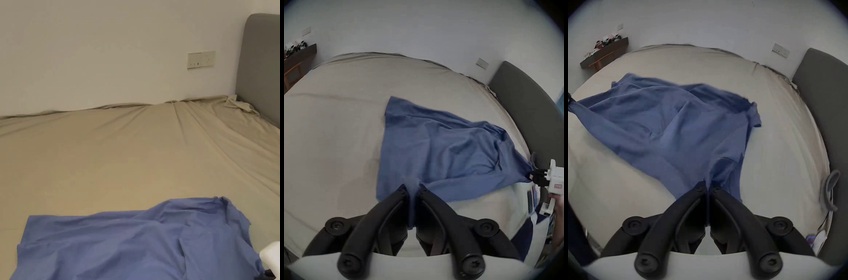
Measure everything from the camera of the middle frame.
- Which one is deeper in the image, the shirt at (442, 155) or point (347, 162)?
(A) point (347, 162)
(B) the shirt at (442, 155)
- (B) the shirt at (442, 155)
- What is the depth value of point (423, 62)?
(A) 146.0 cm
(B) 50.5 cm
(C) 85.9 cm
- (C) 85.9 cm
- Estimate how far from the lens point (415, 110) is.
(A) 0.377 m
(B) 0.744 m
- (A) 0.377 m
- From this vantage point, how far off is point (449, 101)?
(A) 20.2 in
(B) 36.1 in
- (A) 20.2 in
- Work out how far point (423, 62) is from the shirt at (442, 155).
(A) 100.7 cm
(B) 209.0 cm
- (A) 100.7 cm
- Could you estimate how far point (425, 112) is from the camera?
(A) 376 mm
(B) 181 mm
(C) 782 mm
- (A) 376 mm
